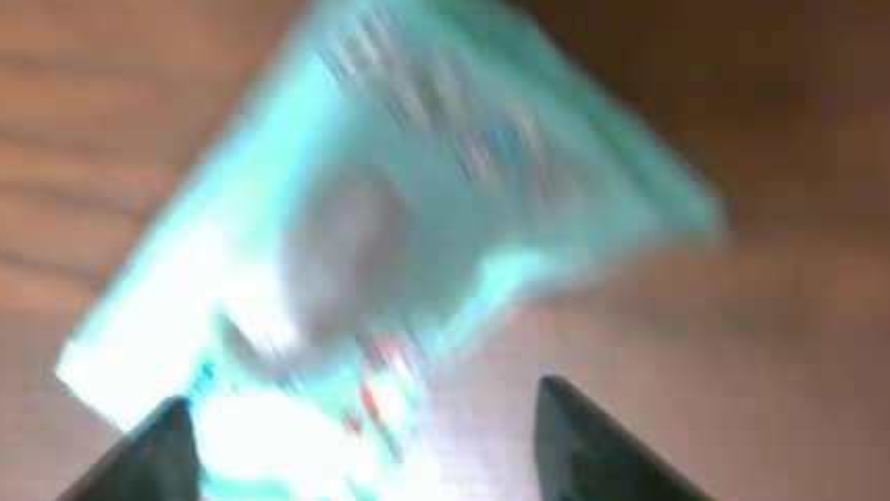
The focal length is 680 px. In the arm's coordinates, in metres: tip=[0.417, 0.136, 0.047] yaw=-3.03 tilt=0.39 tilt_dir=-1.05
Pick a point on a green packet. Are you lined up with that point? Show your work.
Green packet: pixel (427, 181)
Going straight down, the gripper lands at: (383, 360)
Error right in the image ≈ 0.008 m
Error up in the image ≈ 0.036 m
Image right, in the arm's axes = (cos(yaw), sin(yaw)) = (cos(-3.03), sin(-3.03)) = (-0.994, -0.111)
Image up, in the arm's axes = (-sin(yaw), cos(yaw)) = (0.111, -0.994)
Move = error right · image right + error up · image up = 0.008 · (-0.994, -0.111) + 0.036 · (0.111, -0.994) = (-0.004, -0.037) m
Goal = tip + move = (0.417, 0.136) + (-0.004, -0.037) = (0.413, 0.099) m
Distance to move = √((-0.004)² + (-0.037)²) = 0.037 m
Lined up (within 0.02 m)? 0.037 ≥ 0.02, so no
